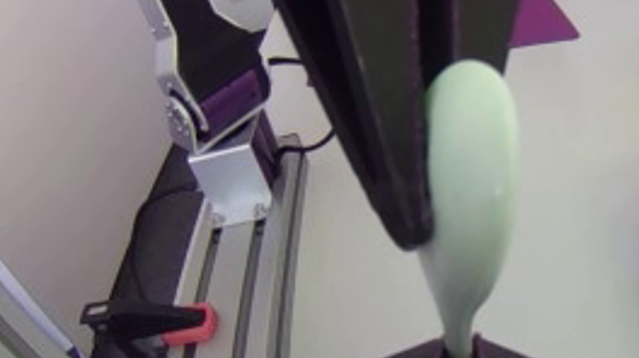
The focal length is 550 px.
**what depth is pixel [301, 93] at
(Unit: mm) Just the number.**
693

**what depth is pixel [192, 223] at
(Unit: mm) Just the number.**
523

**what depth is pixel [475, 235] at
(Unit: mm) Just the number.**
71

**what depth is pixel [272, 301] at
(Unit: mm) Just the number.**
380

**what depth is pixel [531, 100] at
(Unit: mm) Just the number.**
537

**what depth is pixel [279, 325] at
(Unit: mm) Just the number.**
385

